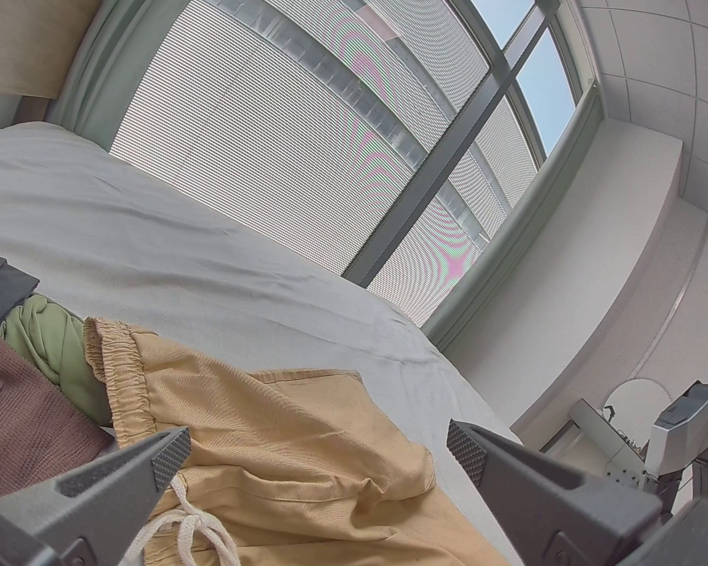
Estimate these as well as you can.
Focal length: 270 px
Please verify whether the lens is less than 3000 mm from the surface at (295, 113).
yes
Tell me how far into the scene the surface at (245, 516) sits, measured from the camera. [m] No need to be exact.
0.15 m
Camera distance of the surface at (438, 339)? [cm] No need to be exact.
198 cm
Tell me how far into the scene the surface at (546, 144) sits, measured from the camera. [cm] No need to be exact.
181 cm
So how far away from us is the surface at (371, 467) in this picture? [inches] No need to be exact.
10 in
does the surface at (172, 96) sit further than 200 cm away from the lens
no
